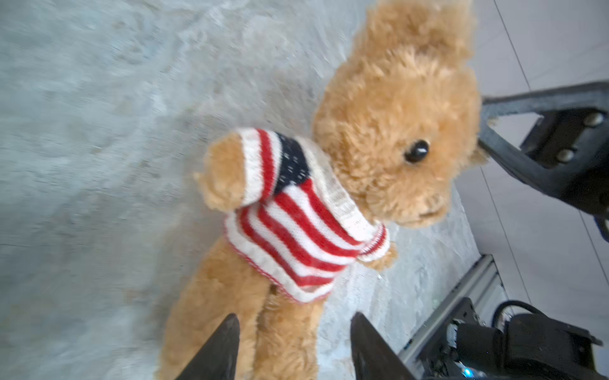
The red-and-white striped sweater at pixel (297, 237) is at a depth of 5.2 inches.
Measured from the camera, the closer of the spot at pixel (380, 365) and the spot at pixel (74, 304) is the spot at pixel (380, 365).
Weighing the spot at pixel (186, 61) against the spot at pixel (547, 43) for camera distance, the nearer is the spot at pixel (186, 61).
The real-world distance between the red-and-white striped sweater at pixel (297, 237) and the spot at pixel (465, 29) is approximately 5.7 inches.
